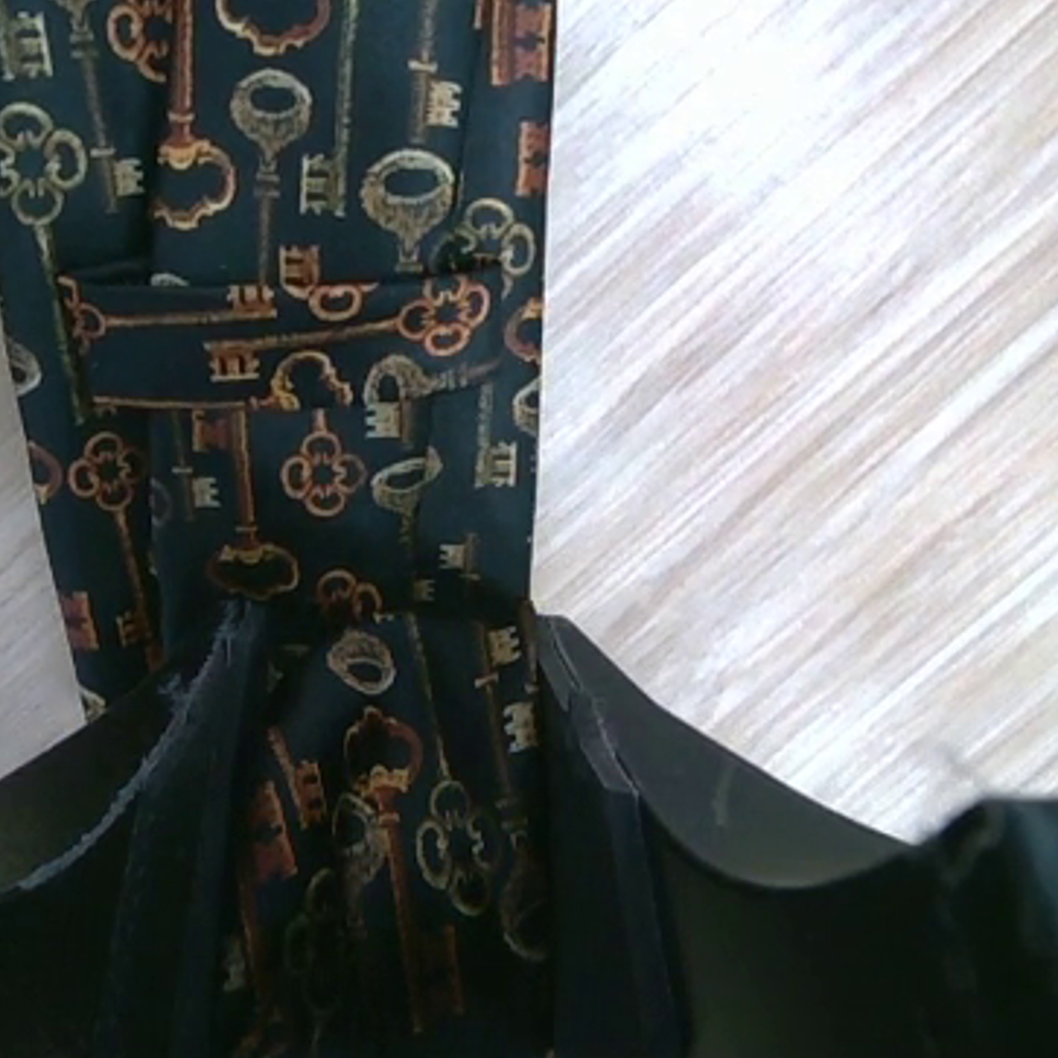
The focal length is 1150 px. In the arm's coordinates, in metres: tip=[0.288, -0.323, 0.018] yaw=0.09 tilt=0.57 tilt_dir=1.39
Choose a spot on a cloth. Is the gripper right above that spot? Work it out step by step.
Cloth: at (249, 16)
Spot straight below the gripper: (390, 630)
Error right in the image ≈ -0.015 m
Error up in the image ≈ 0.074 m
Image right, in the arm's axes = (cos(yaw), sin(yaw)) = (cos(0.09), sin(0.09)) = (0.996, 0.090)
Image up, in the arm's axes = (-sin(yaw), cos(yaw)) = (-0.090, 0.996)
Move = error right × image right + error up × image up = -0.015 × (0.996, 0.090) + 0.074 × (-0.090, 0.996) = (-0.022, 0.072) m
New position = tip + move = (0.288, -0.323) + (-0.022, 0.072) = (0.266, -0.251) m
Distance to move = √((-0.022)² + 0.072²) = 0.075 m
Lined up (within 0.02 m)? 0.075 ≥ 0.02, so no
